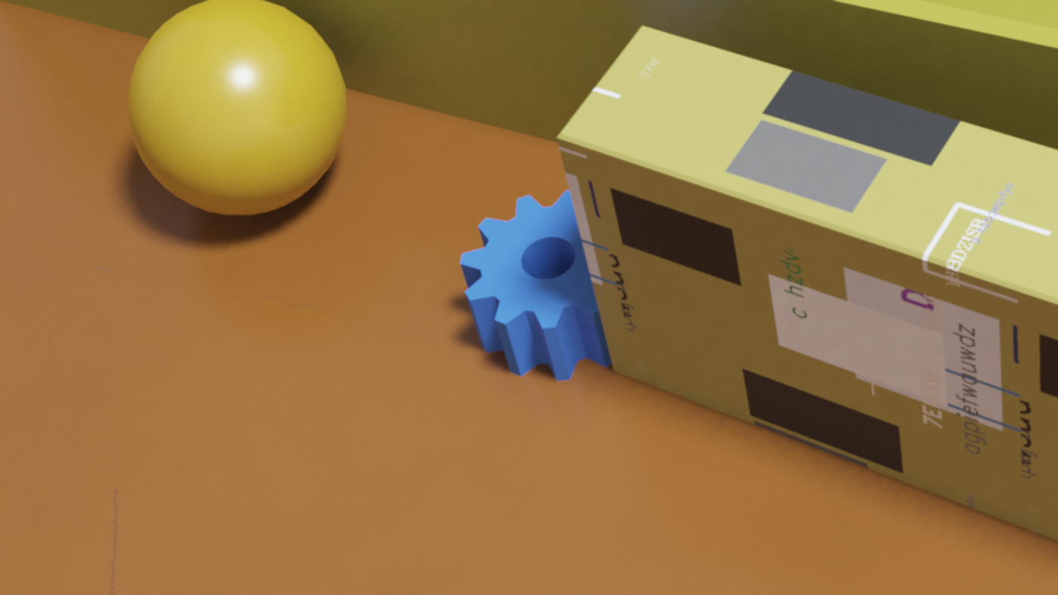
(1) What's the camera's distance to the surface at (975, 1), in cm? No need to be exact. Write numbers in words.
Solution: sixty centimetres
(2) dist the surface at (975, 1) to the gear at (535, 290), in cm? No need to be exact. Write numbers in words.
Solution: fifteen centimetres
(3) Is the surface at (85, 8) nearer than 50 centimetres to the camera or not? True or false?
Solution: false
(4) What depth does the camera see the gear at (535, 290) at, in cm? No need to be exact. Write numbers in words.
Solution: fifty-four centimetres
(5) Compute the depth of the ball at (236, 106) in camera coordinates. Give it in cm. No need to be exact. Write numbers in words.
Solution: fifty-six centimetres
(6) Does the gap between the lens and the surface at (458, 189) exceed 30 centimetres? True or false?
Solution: true
